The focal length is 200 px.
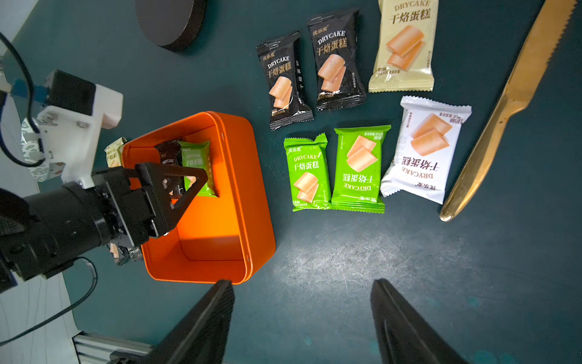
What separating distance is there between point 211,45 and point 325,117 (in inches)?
7.49

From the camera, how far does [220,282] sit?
8.9cm

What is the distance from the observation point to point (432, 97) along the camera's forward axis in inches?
7.45

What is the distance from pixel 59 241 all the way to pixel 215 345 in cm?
17.1

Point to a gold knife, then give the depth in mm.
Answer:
(504, 107), 166 mm

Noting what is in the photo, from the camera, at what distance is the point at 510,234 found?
6.98 inches

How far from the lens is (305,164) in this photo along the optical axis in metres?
0.229

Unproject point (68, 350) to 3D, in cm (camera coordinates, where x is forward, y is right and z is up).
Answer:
(56.1, -62.1, -44.0)

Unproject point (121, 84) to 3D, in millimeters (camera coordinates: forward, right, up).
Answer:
(365, -310, 158)

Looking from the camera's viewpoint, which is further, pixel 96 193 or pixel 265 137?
pixel 265 137

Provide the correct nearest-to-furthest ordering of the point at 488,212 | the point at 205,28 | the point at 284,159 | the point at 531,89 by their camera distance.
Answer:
the point at 531,89 < the point at 488,212 < the point at 284,159 < the point at 205,28

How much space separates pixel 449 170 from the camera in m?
0.183

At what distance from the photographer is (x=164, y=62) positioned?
317 millimetres

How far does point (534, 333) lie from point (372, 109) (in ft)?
0.773

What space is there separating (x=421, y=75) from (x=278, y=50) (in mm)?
145

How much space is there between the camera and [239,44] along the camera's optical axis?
262 millimetres

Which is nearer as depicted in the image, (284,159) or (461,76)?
(461,76)

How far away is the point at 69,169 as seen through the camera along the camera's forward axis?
0.177m
